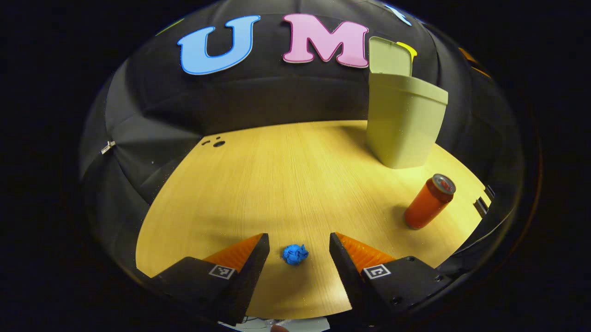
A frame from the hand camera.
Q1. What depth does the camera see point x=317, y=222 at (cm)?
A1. 25

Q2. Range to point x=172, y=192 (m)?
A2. 0.33

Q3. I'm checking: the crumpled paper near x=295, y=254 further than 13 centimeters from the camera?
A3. yes

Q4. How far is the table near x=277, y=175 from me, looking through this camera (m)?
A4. 0.37

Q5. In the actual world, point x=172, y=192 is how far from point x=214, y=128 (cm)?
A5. 39

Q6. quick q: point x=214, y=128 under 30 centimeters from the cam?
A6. no

